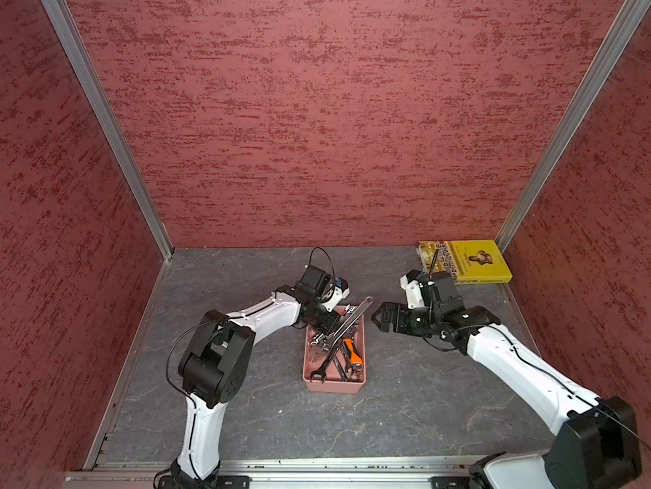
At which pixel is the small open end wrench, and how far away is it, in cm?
(276, 372), 94.6 cm
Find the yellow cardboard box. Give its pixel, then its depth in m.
(473, 263), 1.158 m
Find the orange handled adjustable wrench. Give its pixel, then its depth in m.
(355, 357), 0.893 m
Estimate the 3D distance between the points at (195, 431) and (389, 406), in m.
0.498
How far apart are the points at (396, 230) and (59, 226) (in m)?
0.959
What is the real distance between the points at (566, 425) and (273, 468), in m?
0.629
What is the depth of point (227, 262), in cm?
120.1
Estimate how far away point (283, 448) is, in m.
0.819
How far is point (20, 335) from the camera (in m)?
0.650
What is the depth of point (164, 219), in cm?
117.0
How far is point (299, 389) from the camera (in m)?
0.909
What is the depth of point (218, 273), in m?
1.169
